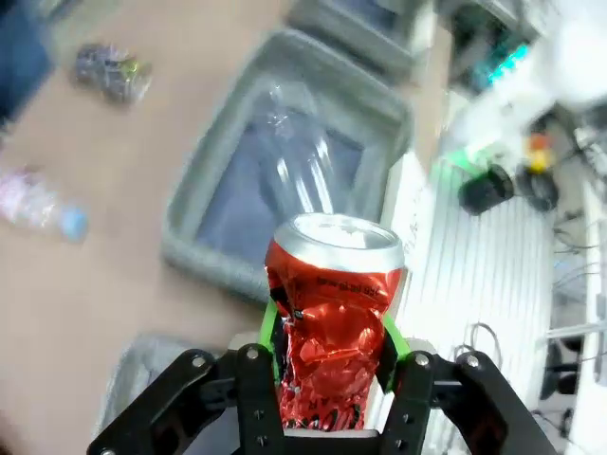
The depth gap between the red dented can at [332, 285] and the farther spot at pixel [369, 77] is 0.283 meters.
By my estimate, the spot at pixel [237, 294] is 0.379 meters from the camera.
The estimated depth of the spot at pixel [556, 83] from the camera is 0.460 meters.
